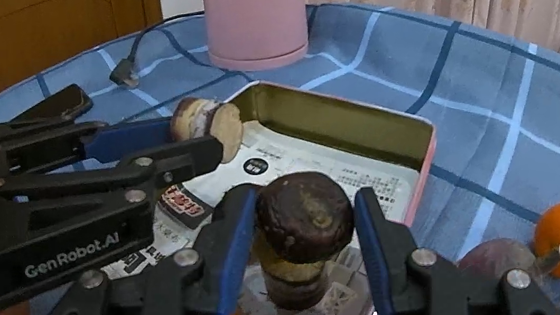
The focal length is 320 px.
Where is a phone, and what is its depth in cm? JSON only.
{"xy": [70, 103], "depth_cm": 31.5}
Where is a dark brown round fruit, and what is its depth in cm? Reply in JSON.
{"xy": [305, 212], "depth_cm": 11.4}
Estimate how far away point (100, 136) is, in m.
0.138
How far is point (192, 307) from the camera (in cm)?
6.3
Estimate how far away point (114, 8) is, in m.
0.906
